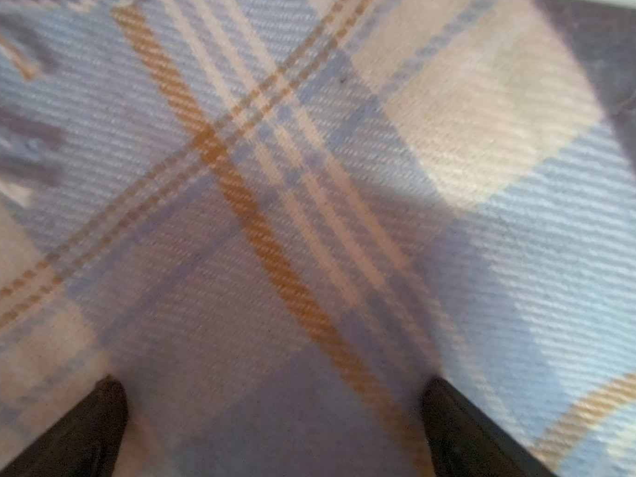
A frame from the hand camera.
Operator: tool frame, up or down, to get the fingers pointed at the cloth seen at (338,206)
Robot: up
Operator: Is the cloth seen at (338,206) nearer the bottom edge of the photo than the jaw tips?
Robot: no
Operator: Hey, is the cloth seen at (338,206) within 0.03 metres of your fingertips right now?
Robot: no
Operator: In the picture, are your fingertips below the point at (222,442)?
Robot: no
